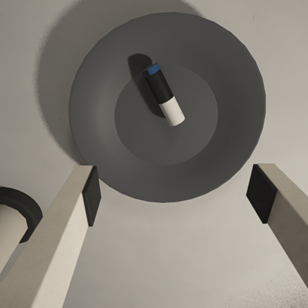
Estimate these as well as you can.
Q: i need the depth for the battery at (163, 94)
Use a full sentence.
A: The battery at (163, 94) is at a depth of 22.6 centimeters.
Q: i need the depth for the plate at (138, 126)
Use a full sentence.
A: The plate at (138, 126) is at a depth of 26.2 centimeters.
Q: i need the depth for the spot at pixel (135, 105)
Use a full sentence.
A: The spot at pixel (135, 105) is at a depth of 25.1 centimeters.
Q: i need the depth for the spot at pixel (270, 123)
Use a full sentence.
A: The spot at pixel (270, 123) is at a depth of 26.8 centimeters.
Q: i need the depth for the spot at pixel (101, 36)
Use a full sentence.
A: The spot at pixel (101, 36) is at a depth of 22.3 centimeters.
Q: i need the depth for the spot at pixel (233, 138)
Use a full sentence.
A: The spot at pixel (233, 138) is at a depth of 26.2 centimeters.
